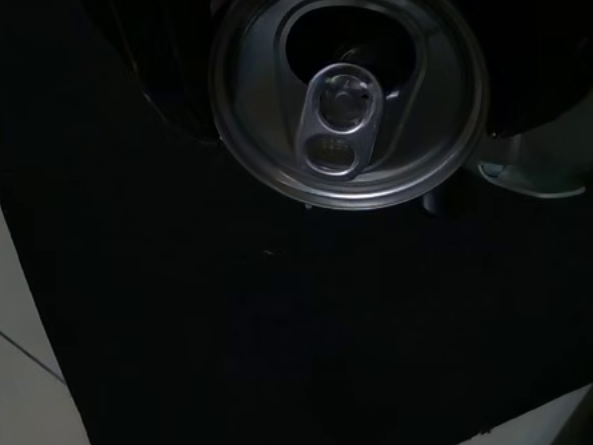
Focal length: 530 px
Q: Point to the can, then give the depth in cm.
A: (349, 80), 7.7 centimeters
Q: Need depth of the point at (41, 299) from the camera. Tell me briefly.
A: Estimated at 61.6 centimeters.
